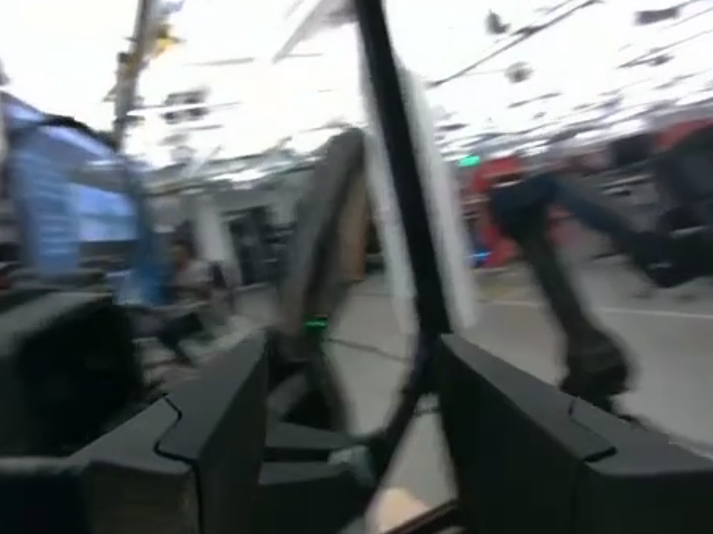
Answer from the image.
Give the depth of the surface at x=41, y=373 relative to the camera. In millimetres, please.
168 millimetres

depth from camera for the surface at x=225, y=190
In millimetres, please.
5053 millimetres

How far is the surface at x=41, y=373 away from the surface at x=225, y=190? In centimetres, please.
509.9 centimetres

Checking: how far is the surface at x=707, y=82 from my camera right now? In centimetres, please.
446.4 centimetres

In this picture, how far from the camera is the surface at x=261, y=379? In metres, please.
0.089 metres

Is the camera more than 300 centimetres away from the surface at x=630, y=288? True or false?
True

